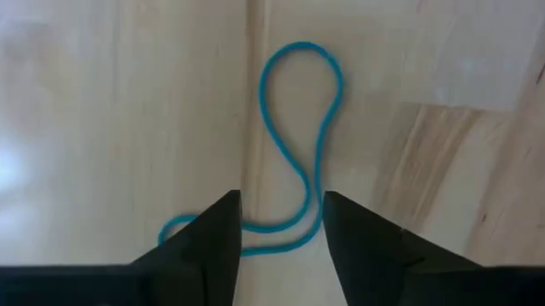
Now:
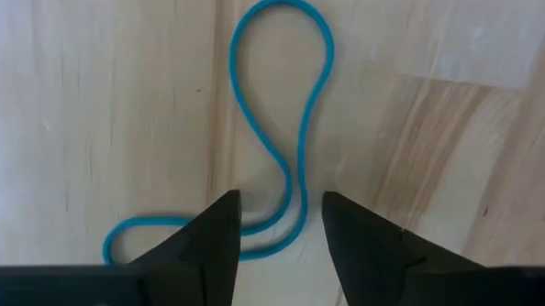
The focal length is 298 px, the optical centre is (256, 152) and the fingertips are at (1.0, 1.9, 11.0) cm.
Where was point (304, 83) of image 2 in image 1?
[319, 109]
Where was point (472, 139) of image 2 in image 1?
[468, 154]
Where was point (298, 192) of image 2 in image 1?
[315, 197]
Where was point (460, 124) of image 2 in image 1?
[456, 141]
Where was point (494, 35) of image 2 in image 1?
[482, 68]
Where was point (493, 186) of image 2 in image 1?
[489, 196]
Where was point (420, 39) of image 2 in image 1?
[417, 73]
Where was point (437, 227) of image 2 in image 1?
[439, 230]
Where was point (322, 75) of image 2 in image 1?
[334, 102]
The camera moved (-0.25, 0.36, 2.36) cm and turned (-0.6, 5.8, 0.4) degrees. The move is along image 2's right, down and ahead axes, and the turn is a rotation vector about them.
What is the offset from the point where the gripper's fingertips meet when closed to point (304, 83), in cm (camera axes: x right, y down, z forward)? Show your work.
In image 1: (319, 109)
Lens distortion: small
Without the rotation = (319, 109) rotated by (0.6, -5.8, -0.4) degrees = (288, 106)
Parallax in y = 106 - 83 = 23 px
Pixels from centre = 106 - 152 = -46 px
Depth = (focal length · move down - pixels from centre · move ahead) / parallax = (298 · 0.36 - (-46) · 2.36) / 23 = (107.28 - (-108.56)) / 23 = 215.84 / 23 = 9.4 cm
Right of the camera = (x - centre x) · depth / focal length = (304 - 256) · 9.4 / 298 = 1.5 cm
Down from the camera = (y - centre y) · depth / focal length = (83 - 152) · 9.4 / 298 = -2.2 cm
From the fingertips = (right, down, depth) - fingertips = (1.5, -2.2, 9.4) - (1.0, 1.9, 11.0) = (0.5, -4.1, -1.6) cm
If I closed now, would that point be between the fingertips? no
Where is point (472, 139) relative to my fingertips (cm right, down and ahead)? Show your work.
In image 1: (468, 154)
Lens distortion: small
Without the rotation = (468, 154) rotated by (0.6, -5.8, -0.4) degrees = (425, 150)
Parallax in x = 425 - 472 = -47 px
Pixels from centre = 425 - 256 = 169 px
Depth = (focal length · move right - pixels from centre · move ahead) / parallax = (298 · (-0.25) - 169 · 2.36) / (-47) = (-74.5 - 398.84) / (-47) = -473.34 / (-47) = 10.1 cm
Right of the camera = (x - centre x) · depth / focal length = (472 - 256) · 10.1 / 298 = 7.3 cm
Down from the camera = (y - centre y) · depth / focal length = (139 - 152) · 10.1 / 298 = -0.4 cm
From the fingertips = (right, down, depth) - fingertips = (7.3, -0.4, 10.1) - (1.0, 1.9, 11.0) = (6.3, -2.3, -0.9) cm
If I closed now, would that point be between the fingertips? no
